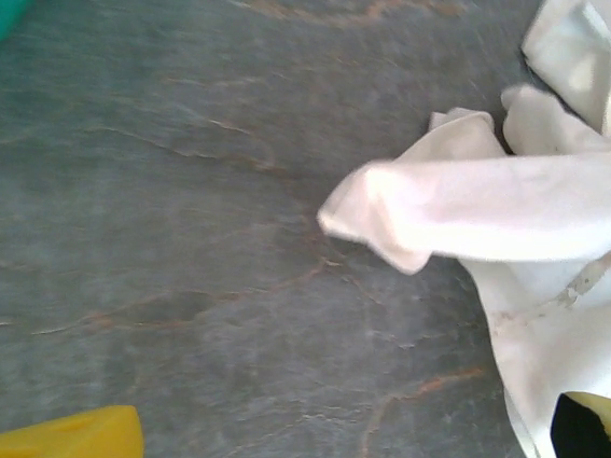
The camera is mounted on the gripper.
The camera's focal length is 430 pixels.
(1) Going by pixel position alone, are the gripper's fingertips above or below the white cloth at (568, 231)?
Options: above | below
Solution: below
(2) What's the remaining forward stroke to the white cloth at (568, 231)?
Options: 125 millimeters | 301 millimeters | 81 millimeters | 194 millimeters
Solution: 125 millimeters
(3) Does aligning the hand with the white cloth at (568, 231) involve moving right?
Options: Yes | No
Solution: Yes
